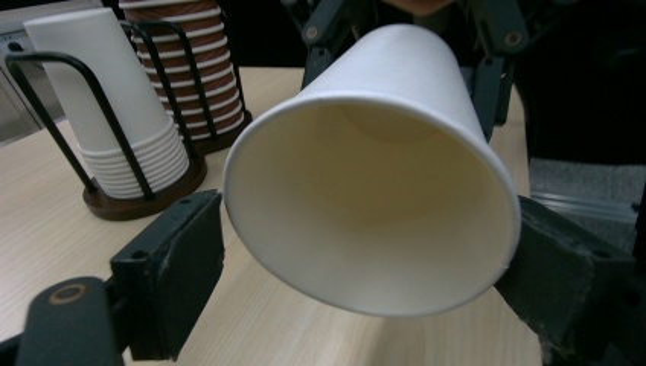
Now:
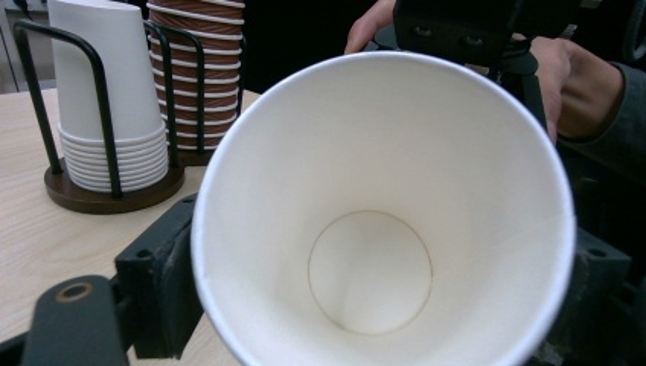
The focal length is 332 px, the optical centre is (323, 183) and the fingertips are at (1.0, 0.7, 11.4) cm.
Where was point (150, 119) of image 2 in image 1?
[156, 117]
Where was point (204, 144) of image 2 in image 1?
[216, 128]
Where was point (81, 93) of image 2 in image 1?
[86, 109]
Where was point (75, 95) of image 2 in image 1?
[81, 112]
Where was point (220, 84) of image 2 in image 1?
[213, 65]
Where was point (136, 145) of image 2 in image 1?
[151, 145]
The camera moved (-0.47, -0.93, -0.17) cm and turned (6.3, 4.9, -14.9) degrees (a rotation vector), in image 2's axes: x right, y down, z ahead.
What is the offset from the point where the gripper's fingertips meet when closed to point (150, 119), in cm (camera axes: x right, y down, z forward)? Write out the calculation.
In image 1: (156, 117)
Lens distortion: small
Corrected for the turn = (156, 117) rotated by (-6.3, -4.9, 14.9) degrees = (142, 107)
Disparity in y = 107 - 119 = -12 px
Pixels from centre = 107 - 183 = -76 px
Depth = (focal length * move down - pixels from centre * move ahead) / disparity = (332 * (-0.93) - (-76) * (-0.17)) / (-12) = (-308.76 - 12.92) / (-12) = -321.68 / (-12) = 26.8 cm
Right of the camera = (x - centre x) * depth / focal length = (150 - 323) * 26.8 / 332 = -14.0 cm
Down from the camera = (y - centre y) * depth / focal length = (119 - 183) * 26.8 / 332 = -5.2 cm
Offset = (right, down, depth) - fingertips = (-14.0, -5.2, 26.8) - (1.0, 0.7, 11.4) = (-15.0, -5.9, 15.4) cm
Would the fingertips close on that exact spot? no
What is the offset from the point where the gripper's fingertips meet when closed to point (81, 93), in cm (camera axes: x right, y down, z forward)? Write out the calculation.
In image 1: (86, 109)
Lens distortion: small
Corrected for the turn = (86, 109) rotated by (-6.3, -4.9, 14.9) degrees = (72, 79)
Disparity in y = 79 - 93 = -14 px
Pixels from centre = 79 - 183 = -104 px
Depth = (focal length * move down - pixels from centre * move ahead) / disparity = (332 * (-0.93) - (-104) * (-0.17)) / (-14) = (-308.76 - 17.68) / (-14) = -326.44 / (-14) = 23.3 cm
Right of the camera ~ -17.1 cm
Down from the camera ~ -6.4 cm
Offset = (right, down, depth) - fingertips = (-17.1, -6.4, 23.3) - (1.0, 0.7, 11.4) = (-18.1, -7.1, 11.9) cm
Would the fingertips close on that exact spot? no
